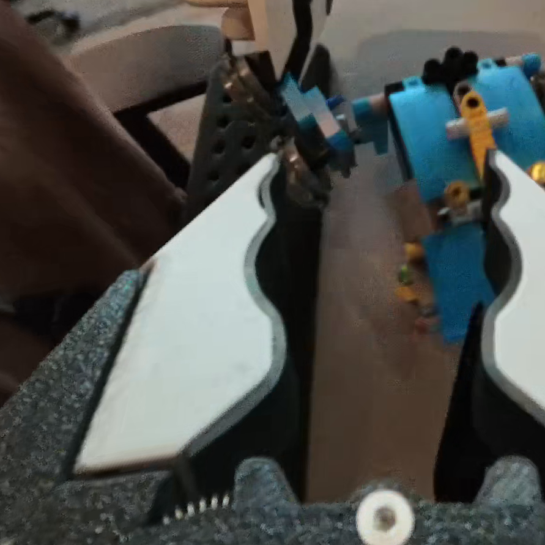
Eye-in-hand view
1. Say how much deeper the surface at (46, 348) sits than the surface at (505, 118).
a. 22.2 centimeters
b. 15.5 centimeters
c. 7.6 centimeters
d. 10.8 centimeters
b. 15.5 centimeters
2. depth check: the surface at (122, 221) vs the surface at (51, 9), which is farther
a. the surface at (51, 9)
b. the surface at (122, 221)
a. the surface at (51, 9)
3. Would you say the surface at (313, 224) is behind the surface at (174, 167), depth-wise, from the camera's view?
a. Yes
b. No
b. No
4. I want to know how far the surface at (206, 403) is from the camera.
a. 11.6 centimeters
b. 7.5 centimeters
b. 7.5 centimeters
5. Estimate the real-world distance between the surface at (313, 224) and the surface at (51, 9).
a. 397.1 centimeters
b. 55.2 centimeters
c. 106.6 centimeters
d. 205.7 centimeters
d. 205.7 centimeters
